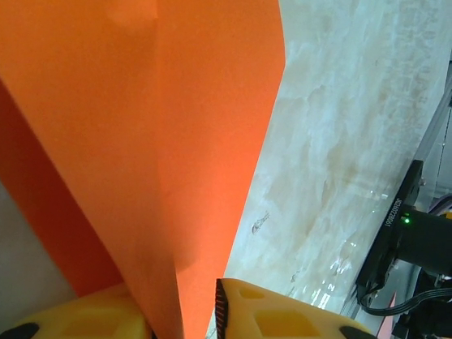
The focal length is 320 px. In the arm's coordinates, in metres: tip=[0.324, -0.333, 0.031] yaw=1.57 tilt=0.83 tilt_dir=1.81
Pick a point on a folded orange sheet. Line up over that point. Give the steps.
Folded orange sheet: pixel (136, 141)
Going straight down, the gripper lands at: (165, 278)
Error right in the picture: about -0.010 m
Error up in the picture: about 0.045 m
Picture right, in the arm's axes = (cos(yaw), sin(yaw)) = (cos(1.57), sin(1.57)) = (0.001, 1.000)
Picture up, in the arm's axes = (-sin(yaw), cos(yaw)) = (-1.000, 0.001)
Move = error right * picture right + error up * picture up = -0.010 * (0.001, 1.000) + 0.045 * (-1.000, 0.001) = (-0.045, -0.010) m
Goal = tip + move = (0.324, -0.333) + (-0.045, -0.010) = (0.279, -0.343) m
Length of the move = sqrt((-0.045)^2 + (-0.010)^2) = 0.046 m
Lined up already (within 0.02 m)? 0.046 >= 0.02, so no
